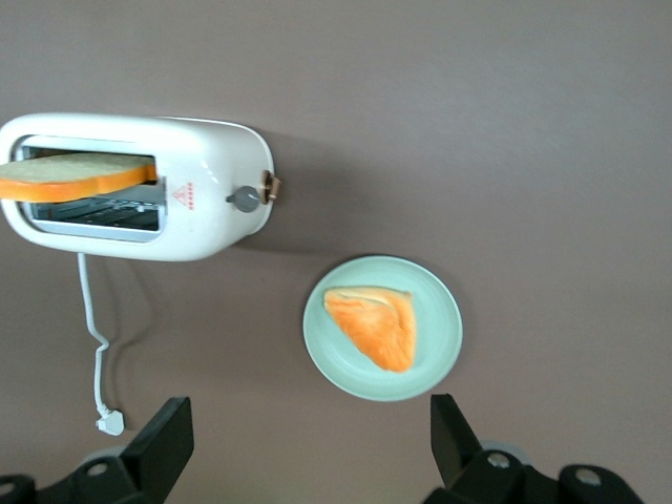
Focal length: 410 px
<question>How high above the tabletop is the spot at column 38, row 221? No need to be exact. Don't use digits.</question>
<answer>fifteen centimetres</answer>
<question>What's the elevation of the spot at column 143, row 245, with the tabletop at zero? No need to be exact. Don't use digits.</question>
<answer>sixteen centimetres</answer>
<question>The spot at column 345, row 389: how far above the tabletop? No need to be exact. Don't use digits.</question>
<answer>two centimetres</answer>
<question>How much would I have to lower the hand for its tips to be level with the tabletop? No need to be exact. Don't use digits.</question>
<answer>thirty-six centimetres</answer>
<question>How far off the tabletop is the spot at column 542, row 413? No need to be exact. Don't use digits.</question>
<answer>zero centimetres</answer>
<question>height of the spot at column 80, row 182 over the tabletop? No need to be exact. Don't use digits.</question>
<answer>twenty-one centimetres</answer>
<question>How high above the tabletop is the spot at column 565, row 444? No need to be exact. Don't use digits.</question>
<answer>zero centimetres</answer>
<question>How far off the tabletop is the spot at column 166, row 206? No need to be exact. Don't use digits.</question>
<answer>sixteen centimetres</answer>
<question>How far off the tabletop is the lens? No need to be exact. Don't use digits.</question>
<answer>forty-nine centimetres</answer>
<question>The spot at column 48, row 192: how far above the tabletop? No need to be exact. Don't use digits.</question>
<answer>twenty-three centimetres</answer>
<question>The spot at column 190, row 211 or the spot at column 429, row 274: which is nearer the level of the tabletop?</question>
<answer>the spot at column 429, row 274</answer>
